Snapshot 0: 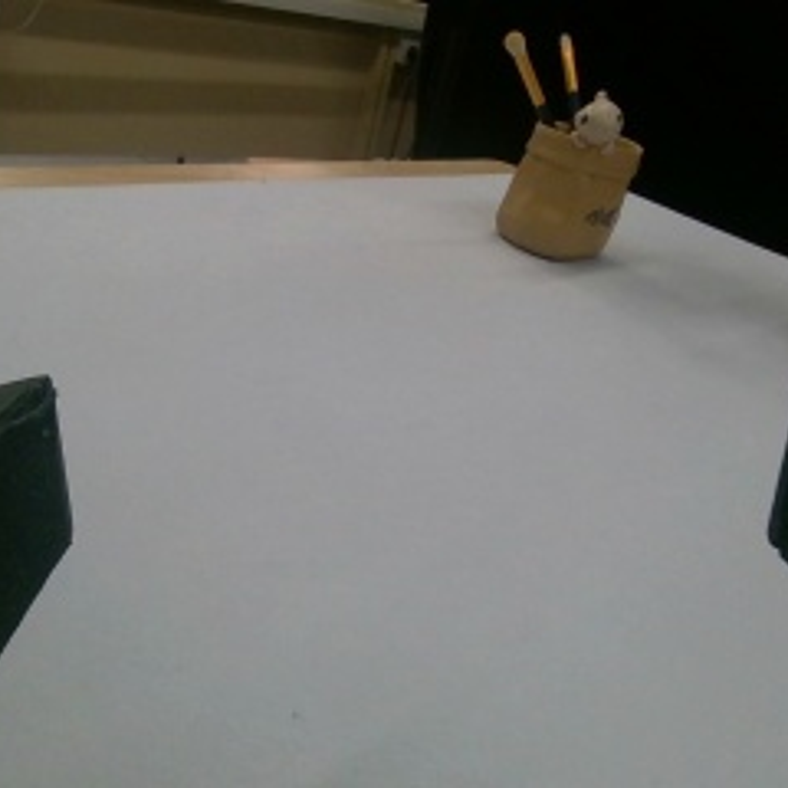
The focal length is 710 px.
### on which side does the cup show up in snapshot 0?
right

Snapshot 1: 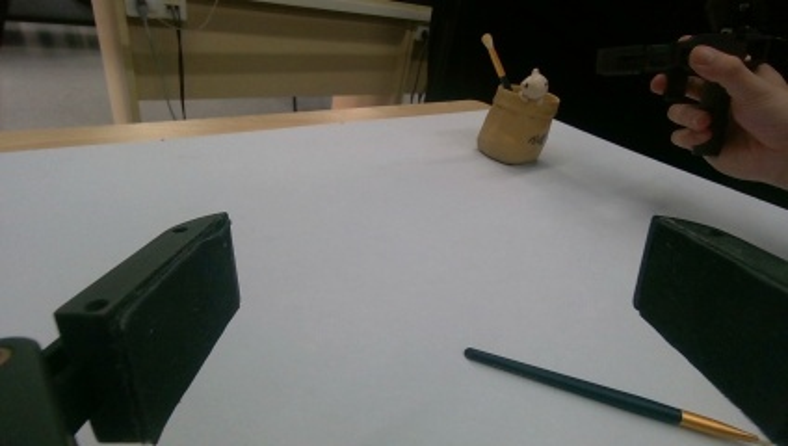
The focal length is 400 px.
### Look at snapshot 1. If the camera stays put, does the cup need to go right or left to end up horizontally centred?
left

